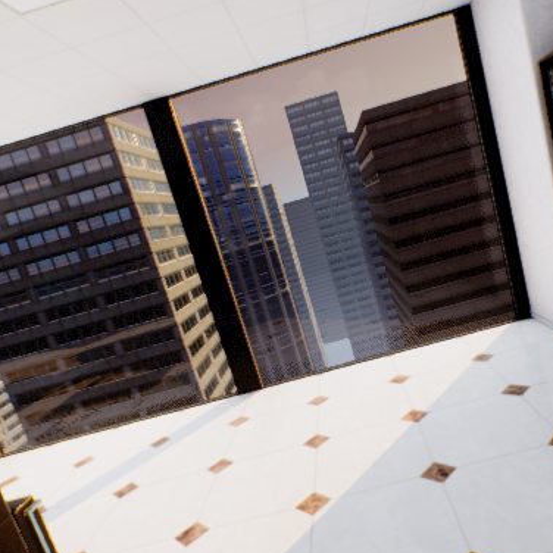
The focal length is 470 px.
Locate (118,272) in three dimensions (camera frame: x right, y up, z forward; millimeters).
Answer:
(-20881, 201, 66450)

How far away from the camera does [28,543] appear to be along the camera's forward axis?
2.42 meters

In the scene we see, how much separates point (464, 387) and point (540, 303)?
55.8 inches

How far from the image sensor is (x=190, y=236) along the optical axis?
188 inches

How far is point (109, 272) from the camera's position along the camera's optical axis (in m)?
66.6

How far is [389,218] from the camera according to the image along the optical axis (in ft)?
195

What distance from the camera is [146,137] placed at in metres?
76.7

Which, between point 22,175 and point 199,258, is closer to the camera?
point 199,258

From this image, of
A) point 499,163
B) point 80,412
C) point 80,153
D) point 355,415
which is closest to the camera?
point 355,415

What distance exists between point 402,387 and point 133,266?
6539 cm

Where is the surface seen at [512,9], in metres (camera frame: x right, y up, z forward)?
(1.77, 1.98, 3.44)

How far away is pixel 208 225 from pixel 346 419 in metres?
2.32

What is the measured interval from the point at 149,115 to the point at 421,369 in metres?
3.46

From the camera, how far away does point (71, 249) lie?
66687 mm

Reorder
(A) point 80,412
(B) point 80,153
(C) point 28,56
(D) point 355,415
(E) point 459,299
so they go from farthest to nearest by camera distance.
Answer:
(A) point 80,412, (B) point 80,153, (E) point 459,299, (D) point 355,415, (C) point 28,56

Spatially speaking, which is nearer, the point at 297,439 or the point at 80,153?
the point at 297,439

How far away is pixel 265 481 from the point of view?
10.2 ft

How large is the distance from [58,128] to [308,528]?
421cm

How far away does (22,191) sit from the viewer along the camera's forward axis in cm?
6630

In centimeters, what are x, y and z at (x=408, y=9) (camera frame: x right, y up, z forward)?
(112, 222, 397)

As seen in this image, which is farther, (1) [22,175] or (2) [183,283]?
(2) [183,283]

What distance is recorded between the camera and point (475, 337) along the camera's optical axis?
14.6ft

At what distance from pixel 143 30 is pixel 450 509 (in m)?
3.38
